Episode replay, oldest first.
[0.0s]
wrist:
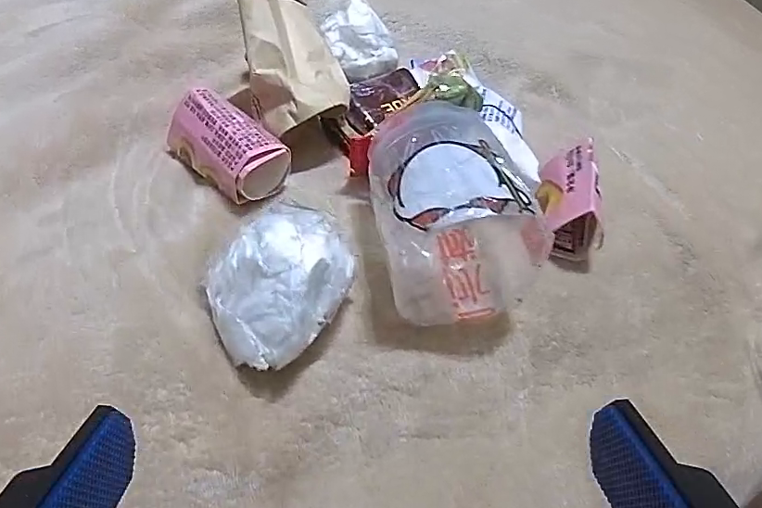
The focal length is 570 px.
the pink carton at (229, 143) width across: 1.4 inches
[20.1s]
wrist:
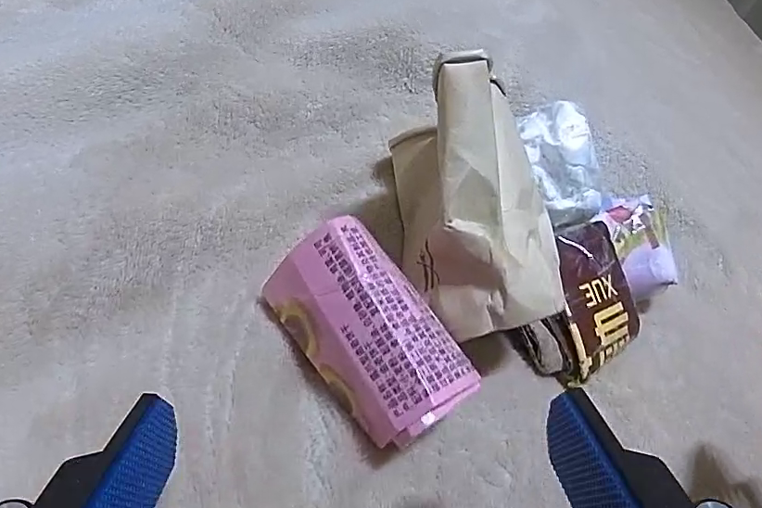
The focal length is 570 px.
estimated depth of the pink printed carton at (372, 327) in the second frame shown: 5.9 inches
